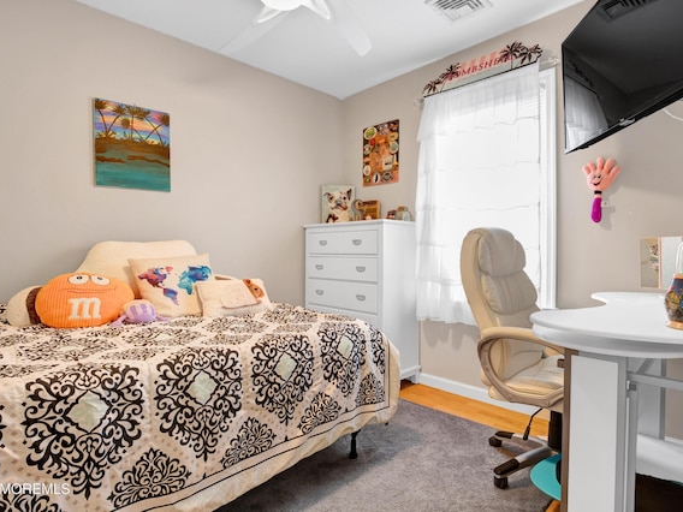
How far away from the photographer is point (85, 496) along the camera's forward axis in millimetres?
1133

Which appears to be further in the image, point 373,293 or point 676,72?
point 373,293

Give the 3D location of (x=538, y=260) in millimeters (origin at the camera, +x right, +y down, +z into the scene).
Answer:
(1250, 27, 2545)

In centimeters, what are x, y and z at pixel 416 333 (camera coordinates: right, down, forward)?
(62, 64, 327)

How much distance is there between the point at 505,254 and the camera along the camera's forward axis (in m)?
1.94

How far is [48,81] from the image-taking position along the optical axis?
2336mm

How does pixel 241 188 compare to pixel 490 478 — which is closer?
pixel 490 478

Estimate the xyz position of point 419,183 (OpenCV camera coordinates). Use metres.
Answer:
(0.61, -0.57, 3.13)

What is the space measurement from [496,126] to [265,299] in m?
1.93

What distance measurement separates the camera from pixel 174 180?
9.37 ft

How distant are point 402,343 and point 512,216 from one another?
124 cm

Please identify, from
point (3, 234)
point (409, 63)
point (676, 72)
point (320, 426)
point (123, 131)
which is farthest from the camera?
point (409, 63)

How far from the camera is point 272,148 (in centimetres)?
344

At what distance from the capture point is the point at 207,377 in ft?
4.62

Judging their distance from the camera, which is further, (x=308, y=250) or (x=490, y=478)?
(x=308, y=250)

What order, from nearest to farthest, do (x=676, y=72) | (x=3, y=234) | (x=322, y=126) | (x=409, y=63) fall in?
(x=676, y=72) → (x=3, y=234) → (x=409, y=63) → (x=322, y=126)

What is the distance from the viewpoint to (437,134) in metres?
3.04

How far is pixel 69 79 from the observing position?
7.89ft

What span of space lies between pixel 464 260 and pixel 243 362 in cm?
107

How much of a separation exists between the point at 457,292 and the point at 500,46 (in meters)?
1.74

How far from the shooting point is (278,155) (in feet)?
11.4

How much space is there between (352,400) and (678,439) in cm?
172

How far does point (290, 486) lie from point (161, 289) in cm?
124
